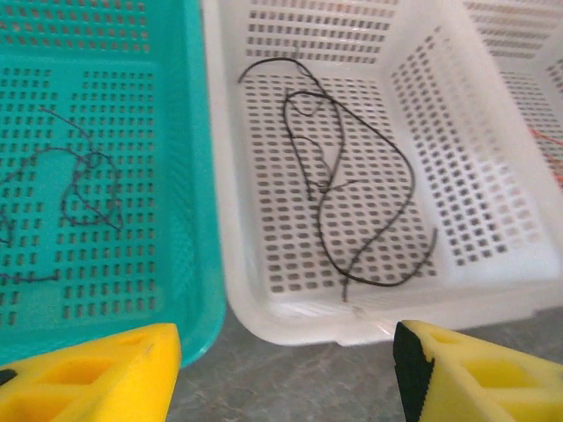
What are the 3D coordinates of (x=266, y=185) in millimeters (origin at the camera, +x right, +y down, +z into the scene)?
(-10, -26, 345)

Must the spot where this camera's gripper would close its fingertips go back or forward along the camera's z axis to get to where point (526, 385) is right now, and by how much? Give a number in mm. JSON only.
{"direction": "back", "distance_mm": 32}

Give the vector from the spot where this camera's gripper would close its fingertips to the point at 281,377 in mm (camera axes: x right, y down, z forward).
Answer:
(3, 100, 186)

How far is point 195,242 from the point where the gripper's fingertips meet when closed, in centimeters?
13.1

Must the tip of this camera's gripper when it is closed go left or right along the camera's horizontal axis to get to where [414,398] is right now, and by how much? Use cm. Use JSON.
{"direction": "right", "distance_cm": 3.1}

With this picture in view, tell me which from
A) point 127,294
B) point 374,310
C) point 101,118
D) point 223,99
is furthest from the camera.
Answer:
point 101,118

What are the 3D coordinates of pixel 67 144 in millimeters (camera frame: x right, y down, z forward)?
(-196, -63, 321)

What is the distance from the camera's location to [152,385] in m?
0.081

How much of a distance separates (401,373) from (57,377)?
79mm

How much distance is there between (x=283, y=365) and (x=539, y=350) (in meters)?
0.258

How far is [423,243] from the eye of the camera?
13.85 inches

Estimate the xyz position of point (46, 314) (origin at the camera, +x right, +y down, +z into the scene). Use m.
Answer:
(-0.176, 0.078, 0.261)

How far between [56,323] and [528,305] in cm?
33.9

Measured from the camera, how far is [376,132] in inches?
15.42

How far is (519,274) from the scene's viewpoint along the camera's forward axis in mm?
280

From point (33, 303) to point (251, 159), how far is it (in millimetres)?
220

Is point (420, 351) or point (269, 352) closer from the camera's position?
point (420, 351)

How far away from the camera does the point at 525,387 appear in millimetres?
60

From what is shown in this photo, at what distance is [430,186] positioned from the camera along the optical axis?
0.369 meters

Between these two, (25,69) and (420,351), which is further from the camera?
(25,69)

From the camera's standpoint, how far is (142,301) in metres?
0.279

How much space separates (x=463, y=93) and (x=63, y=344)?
1.296 feet

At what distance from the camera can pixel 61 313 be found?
0.263 meters

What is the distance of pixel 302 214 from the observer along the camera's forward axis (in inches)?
13.26

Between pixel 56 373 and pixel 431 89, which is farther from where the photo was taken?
pixel 431 89

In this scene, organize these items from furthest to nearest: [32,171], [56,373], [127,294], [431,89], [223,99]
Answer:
[431,89]
[32,171]
[127,294]
[223,99]
[56,373]

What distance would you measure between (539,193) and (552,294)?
3.28 inches
